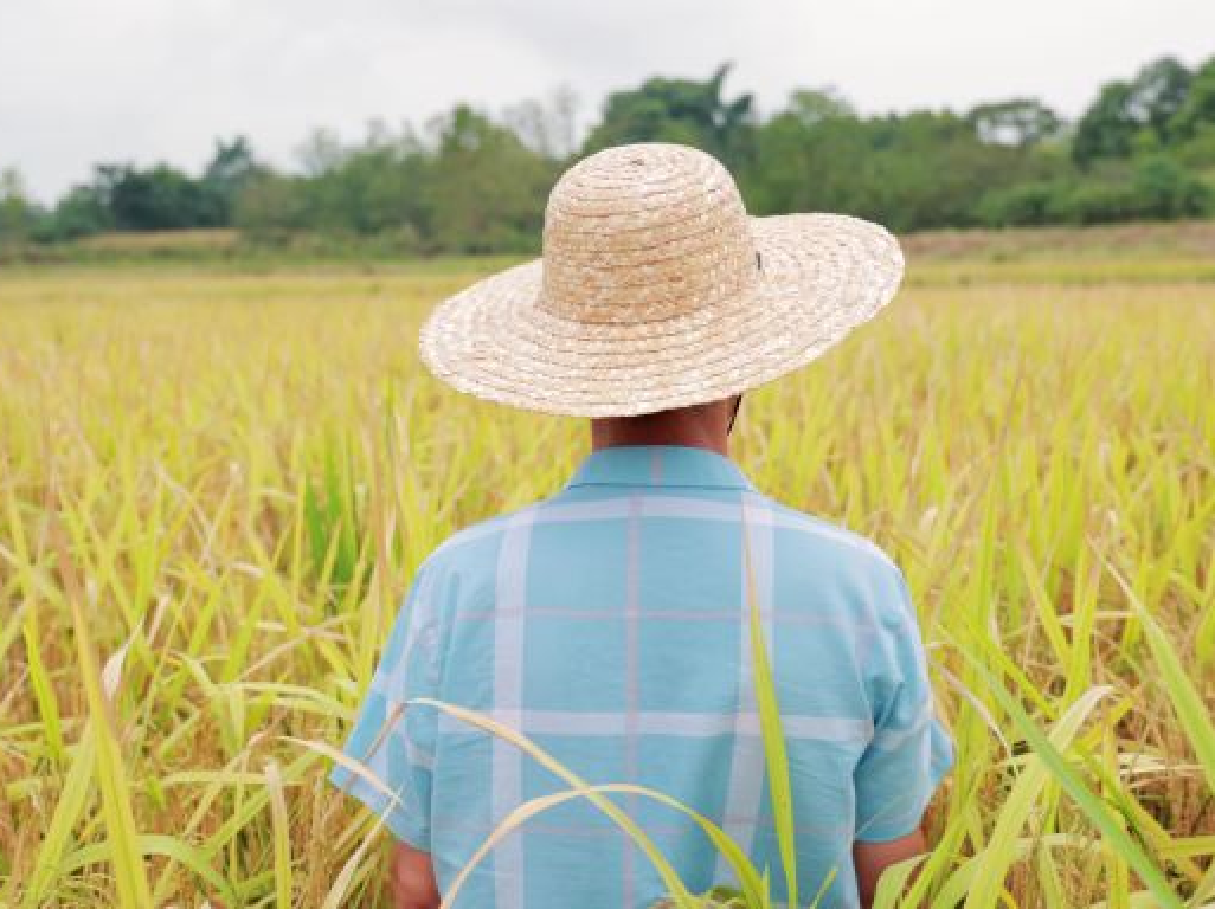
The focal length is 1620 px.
Need depth of the surface at (x=901, y=765) from the camera.
(1) 2.56 metres (2) 1.35 metres
=> 2
Need depth of the surface at (x=569, y=628) from the camera.
(1) 1.31 metres (2) 3.41 metres (3) 0.81 metres (4) 2.11 metres
=> 1
Need depth of the hat crown from the camera.
(1) 2.06 metres (2) 1.35 metres (3) 3.12 metres (4) 0.89 metres
=> 2
Need depth of the shirt collar from the camera.
(1) 4.28 metres (2) 1.32 metres (3) 2.89 metres (4) 1.95 metres
=> 2
Need depth of the woven straw hat from the camera.
(1) 2.25 metres (2) 1.36 metres
=> 2
Need depth of the surface at (x=832, y=548) from the camera.
(1) 0.80 metres (2) 1.30 metres
=> 2
How far off is the surface at (x=901, y=765) from the woven straw hat at pixel (x=657, y=292)?
(1) 2.00 metres (2) 0.45 metres (3) 0.94 metres (4) 0.21 metres
=> 2
